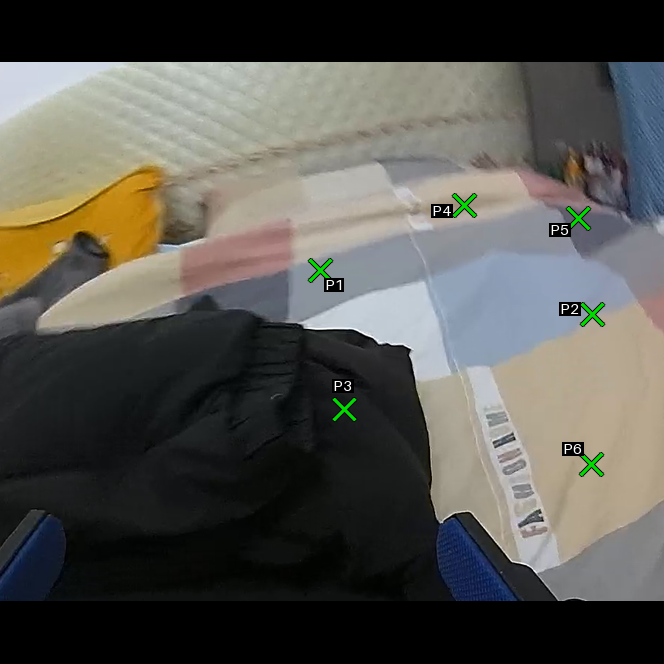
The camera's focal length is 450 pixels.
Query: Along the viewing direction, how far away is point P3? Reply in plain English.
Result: Roughly 256 mm from the viewpoint.
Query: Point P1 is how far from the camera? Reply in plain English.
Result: About 632 mm from the camera.
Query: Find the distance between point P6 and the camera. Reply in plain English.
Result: Estimated at 287 mm.
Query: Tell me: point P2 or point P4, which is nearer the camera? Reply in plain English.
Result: Point P2 is nearer the lens.
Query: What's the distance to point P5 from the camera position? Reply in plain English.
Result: It's about 638 mm away.
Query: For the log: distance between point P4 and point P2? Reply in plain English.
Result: Approximately 339 mm.
